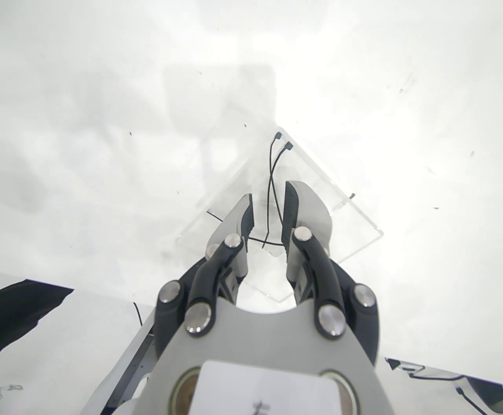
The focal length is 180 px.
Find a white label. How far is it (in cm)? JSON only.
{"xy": [228, 388], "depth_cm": 4.5}
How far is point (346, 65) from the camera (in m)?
0.104
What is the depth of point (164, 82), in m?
0.107
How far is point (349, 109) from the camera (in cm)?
11.5
